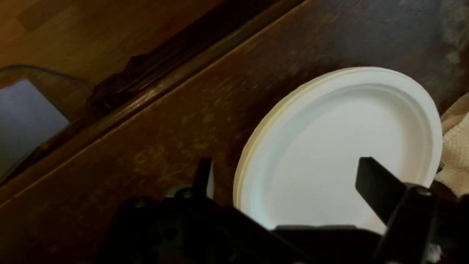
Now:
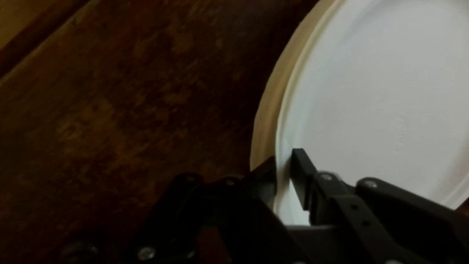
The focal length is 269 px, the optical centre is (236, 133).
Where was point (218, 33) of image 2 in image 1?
[229, 113]
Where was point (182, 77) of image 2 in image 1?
[205, 135]
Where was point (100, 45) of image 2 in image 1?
[165, 116]
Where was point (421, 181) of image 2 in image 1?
[358, 215]
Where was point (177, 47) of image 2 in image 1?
[205, 119]
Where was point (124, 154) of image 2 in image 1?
[166, 174]
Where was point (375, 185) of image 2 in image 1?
on the gripper
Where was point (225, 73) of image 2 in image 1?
[230, 135]
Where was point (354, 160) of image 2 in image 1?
[309, 195]
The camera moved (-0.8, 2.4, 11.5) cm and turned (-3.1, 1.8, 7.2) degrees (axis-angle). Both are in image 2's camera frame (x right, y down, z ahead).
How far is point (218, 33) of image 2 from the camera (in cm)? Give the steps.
In image 1: (229, 113)
Lens distortion: small
With the camera's turn undone = (229, 113) rotated by (3.1, -1.8, -7.2) degrees = (217, 100)
Parallax in y = 100 − 33 = 67 px
Pixels from centre = 100 − 133 = -33 px
Depth = (focal length × move down − pixels from centre × move ahead) / parallax = (269 × 2.4 − (-33) × 11.5) / 67 = (645.6 − (-379.5)) / 67 = 1025.1 / 67 = 15.3 cm
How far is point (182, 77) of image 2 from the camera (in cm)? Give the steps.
In image 1: (205, 135)
Lens distortion: small
With the camera's turn undone = (205, 135) rotated by (3.1, -1.8, -7.2) degrees = (196, 125)
Parallax in y = 125 − 77 = 48 px
Pixels from centre = 125 − 133 = -8 px
Depth = (focal length × move down − pixels from centre × move ahead) / parallax = (269 × 2.4 − (-8) × 11.5) / 48 = (645.6 − (-92)) / 48 = 737.6 / 48 = 15.4 cm
